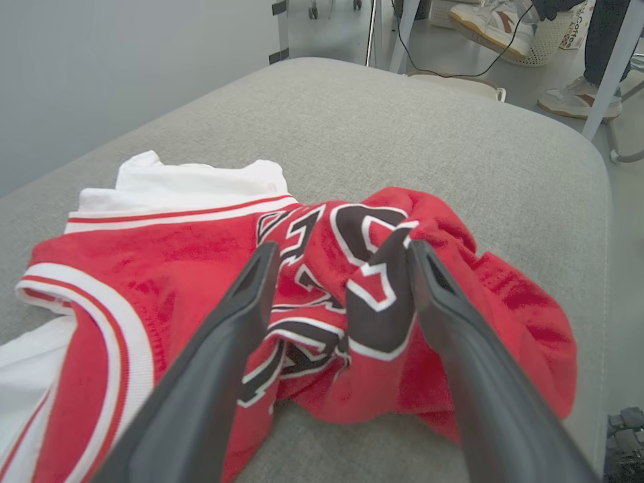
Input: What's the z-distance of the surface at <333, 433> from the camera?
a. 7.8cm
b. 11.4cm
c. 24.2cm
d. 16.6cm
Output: d. 16.6cm
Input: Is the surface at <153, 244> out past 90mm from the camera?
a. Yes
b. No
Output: a. Yes
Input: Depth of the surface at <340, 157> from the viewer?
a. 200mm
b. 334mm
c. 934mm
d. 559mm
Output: b. 334mm
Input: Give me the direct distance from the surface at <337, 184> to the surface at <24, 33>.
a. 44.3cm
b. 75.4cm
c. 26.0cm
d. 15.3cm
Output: a. 44.3cm
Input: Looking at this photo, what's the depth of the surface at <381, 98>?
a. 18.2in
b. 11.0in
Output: a. 18.2in
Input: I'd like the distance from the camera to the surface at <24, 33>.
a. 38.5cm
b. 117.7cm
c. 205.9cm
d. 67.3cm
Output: a. 38.5cm
